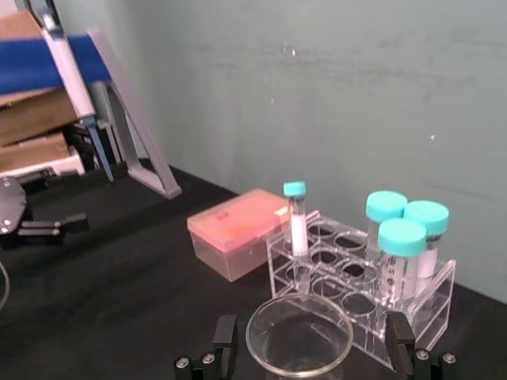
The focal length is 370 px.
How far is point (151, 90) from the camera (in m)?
1.359
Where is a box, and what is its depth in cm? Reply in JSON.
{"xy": [230, 231], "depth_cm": 42.8}
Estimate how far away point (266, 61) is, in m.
0.881
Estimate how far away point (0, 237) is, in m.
0.351
